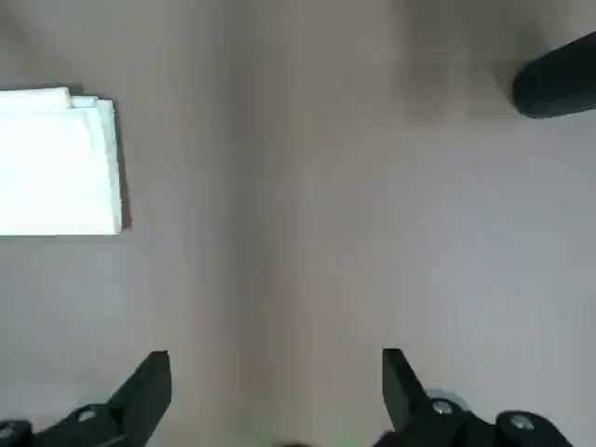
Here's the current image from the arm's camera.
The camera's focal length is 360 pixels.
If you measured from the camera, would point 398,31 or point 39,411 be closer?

point 398,31

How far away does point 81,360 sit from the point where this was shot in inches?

28 in

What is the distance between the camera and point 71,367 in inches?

28 in

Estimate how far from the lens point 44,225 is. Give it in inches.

25 in

